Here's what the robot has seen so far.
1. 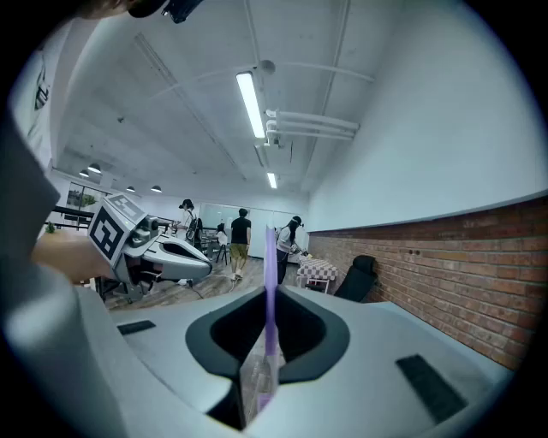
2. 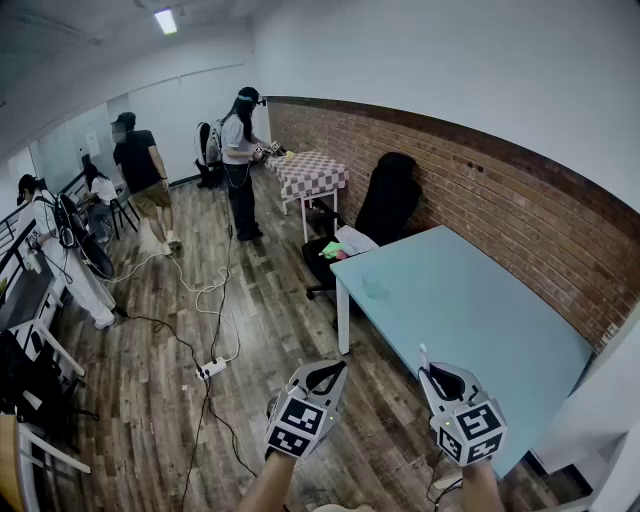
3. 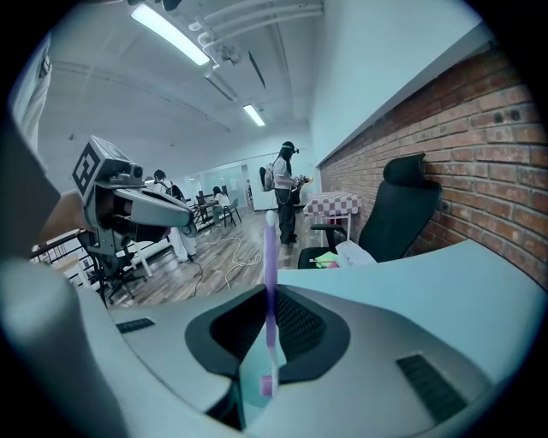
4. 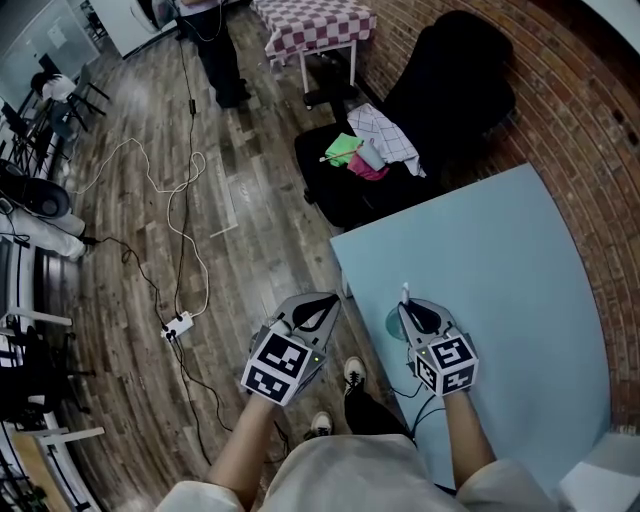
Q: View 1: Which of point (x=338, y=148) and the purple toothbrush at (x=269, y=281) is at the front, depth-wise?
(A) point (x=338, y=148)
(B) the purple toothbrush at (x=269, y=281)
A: B
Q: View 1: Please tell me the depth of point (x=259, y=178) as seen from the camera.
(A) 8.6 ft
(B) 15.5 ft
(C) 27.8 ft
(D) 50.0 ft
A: B
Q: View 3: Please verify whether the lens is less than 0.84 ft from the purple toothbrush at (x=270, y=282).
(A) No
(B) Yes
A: B
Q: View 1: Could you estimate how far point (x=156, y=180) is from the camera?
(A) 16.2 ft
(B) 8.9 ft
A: A
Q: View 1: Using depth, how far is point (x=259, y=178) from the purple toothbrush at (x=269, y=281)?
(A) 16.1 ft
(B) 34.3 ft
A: A
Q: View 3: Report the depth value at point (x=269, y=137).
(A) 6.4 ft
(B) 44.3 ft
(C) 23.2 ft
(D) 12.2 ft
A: D
